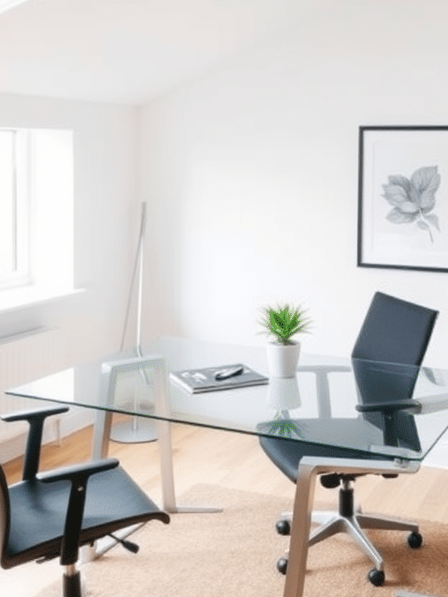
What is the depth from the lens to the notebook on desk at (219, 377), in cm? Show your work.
Edge pixels: (179, 383), (264, 375)
Physical size across the line of sight ≈ 30.8 cm
Size in pixels = √((264 − 179)² + (383 − 375)²) = 85 px
Focal length ≈ 900 px
Distance from the camera = focal length × physical size / size in pixels = 900 × 30.8 / 85 = 326.1 cm
